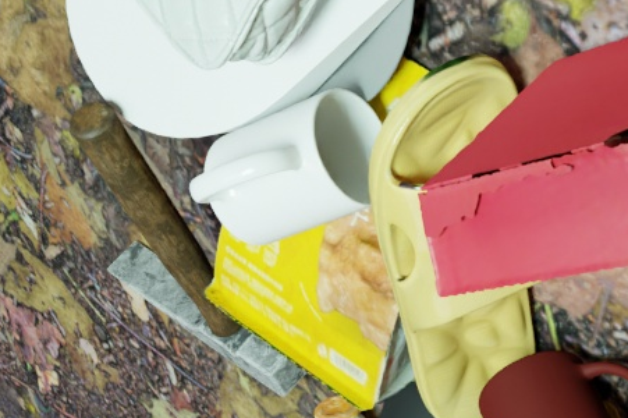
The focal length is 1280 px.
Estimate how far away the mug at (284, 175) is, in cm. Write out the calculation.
Edge pixels: (195, 201), (381, 121)
Real span: about 12.2 cm
Apparent span = sqrt((381 - 195)^2 + (201 - 121)^2) = 202 px
Depth = focal length * real span / apparent span = 1280 * 12.2 / 202 = 77.3 cm
